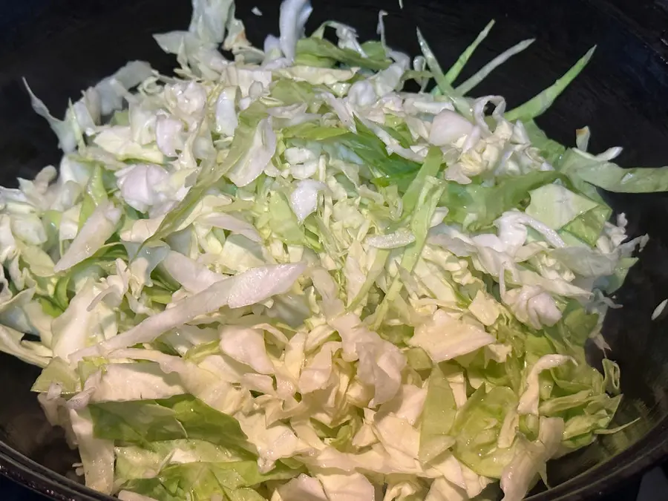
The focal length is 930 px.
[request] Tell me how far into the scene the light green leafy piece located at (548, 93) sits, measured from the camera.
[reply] Around 41.6 cm.
